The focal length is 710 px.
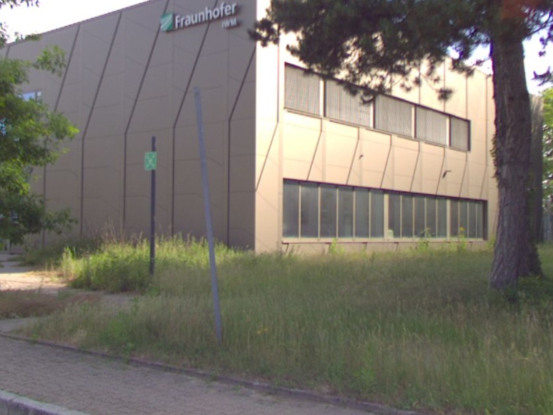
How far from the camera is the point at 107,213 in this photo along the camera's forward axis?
28122mm

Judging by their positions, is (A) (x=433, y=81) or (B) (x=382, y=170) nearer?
(A) (x=433, y=81)

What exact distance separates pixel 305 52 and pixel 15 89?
5.10 metres

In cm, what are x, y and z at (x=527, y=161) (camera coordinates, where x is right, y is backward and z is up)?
(455, -1331, 81)

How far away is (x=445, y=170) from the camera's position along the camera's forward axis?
116 feet

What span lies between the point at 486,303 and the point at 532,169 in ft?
11.4

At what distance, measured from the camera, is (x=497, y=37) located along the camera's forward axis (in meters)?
9.05

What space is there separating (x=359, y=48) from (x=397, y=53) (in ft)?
2.71

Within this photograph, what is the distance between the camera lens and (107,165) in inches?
1118

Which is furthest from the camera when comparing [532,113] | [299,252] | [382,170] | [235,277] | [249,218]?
[382,170]

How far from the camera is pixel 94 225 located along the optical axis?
28579mm

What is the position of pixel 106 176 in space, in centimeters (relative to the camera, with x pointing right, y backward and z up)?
(-687, -2815, 122)

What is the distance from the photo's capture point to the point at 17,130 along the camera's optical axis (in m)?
11.5

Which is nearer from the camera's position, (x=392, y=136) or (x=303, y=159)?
(x=303, y=159)

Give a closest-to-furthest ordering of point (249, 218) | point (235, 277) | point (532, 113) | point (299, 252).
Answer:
point (532, 113)
point (235, 277)
point (249, 218)
point (299, 252)

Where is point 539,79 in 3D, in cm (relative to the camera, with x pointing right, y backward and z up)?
(328, -912, 156)

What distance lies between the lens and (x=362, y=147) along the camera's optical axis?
29.1 metres

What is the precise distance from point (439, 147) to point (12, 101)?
85.3 ft

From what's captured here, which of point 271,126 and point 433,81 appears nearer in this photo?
point 433,81

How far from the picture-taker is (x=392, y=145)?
3113 cm

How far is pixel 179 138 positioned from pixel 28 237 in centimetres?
1287

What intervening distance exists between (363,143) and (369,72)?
60.9 feet

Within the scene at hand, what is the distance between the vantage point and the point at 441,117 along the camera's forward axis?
35593 mm
